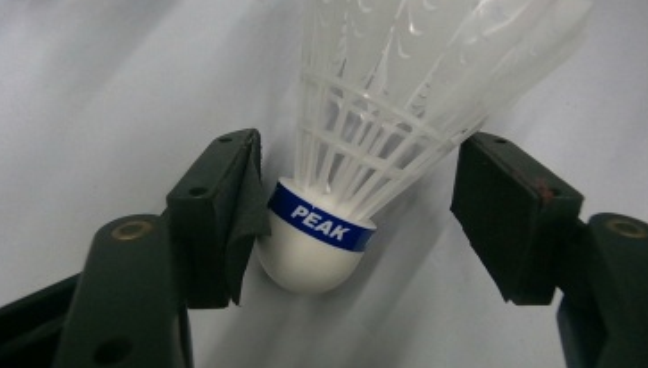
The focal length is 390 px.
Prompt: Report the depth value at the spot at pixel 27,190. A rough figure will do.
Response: That's 110 millimetres.

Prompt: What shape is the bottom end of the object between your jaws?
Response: It is rounded, like a dome.

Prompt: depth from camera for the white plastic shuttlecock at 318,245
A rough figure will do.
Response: Looks like 100 millimetres.

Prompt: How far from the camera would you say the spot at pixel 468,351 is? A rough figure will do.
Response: It's 139 millimetres away.

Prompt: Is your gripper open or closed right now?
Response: My gripper is open.

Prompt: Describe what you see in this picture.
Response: A white plastic shuttlecock with a blue band reading "PEAK" lies on a pale surface between the two dark jaws of my gripper.

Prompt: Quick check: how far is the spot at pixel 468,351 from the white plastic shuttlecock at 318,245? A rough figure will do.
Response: Looks like 81 millimetres.

